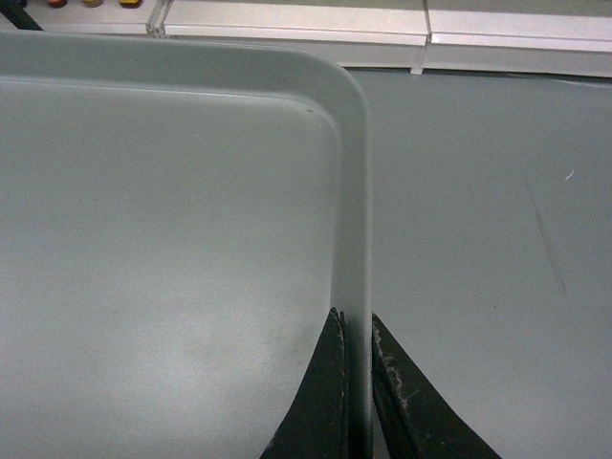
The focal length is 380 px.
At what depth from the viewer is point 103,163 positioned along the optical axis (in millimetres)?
130

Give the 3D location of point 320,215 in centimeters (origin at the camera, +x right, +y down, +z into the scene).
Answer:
(0.2, -0.6, 12.3)

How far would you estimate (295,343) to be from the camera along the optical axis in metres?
0.104

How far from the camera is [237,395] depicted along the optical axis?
97 millimetres

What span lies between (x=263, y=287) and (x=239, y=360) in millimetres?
21

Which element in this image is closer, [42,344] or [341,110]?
[42,344]

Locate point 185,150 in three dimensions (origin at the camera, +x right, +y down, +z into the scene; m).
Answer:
(-0.045, -0.030, 0.134)

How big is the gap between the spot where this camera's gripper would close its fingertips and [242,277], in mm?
33

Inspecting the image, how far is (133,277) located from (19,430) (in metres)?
0.044

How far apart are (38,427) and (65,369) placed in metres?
0.014

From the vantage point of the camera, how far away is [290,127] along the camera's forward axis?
0.140m

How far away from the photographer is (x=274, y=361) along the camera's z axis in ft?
0.332

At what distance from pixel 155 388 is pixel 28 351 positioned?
0.036 metres

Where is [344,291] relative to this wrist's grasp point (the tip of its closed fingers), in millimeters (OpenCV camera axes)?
(-1, -8, 4)

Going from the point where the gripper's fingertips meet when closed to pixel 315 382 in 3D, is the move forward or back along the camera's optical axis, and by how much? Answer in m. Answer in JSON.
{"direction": "back", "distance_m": 0.028}

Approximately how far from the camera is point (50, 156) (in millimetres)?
131

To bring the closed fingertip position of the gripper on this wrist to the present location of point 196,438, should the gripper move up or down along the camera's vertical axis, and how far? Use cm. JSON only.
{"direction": "down", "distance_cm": 2.6}

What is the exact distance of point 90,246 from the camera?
11.5 centimetres

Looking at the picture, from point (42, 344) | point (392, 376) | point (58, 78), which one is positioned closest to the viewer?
point (392, 376)

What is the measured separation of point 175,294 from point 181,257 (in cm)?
1.1

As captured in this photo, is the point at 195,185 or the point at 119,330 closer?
the point at 119,330

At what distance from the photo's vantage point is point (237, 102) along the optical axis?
0.474ft

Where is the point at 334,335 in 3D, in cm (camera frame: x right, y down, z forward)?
(0.4, 2.2, 8.5)

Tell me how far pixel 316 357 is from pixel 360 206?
0.181 feet

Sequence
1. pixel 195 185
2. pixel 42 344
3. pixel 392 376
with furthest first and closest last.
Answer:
pixel 195 185 → pixel 42 344 → pixel 392 376

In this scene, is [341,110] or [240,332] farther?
[341,110]

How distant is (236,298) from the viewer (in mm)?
108
